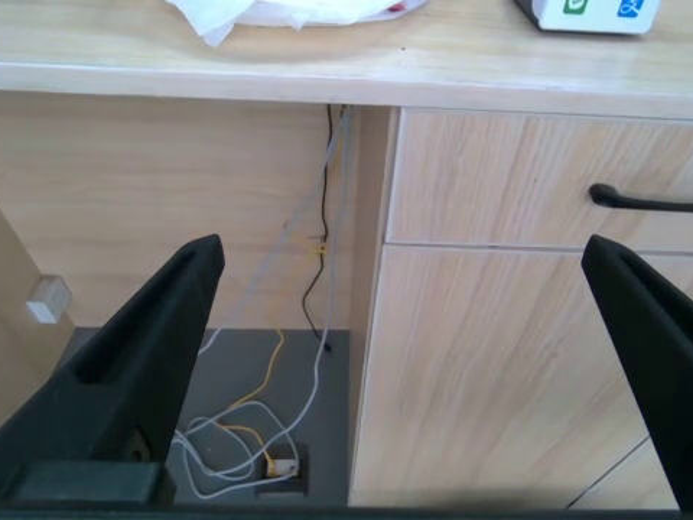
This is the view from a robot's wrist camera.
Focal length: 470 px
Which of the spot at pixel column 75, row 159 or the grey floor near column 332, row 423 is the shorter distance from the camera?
The spot at pixel column 75, row 159.
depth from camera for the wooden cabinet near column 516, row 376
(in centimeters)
58.3 cm.
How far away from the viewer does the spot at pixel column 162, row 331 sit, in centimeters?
9.4 cm.
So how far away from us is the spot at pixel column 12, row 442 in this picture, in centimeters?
7.0 cm.
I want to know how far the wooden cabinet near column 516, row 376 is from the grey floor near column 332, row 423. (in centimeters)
65.9 cm.
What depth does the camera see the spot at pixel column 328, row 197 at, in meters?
0.980 m.
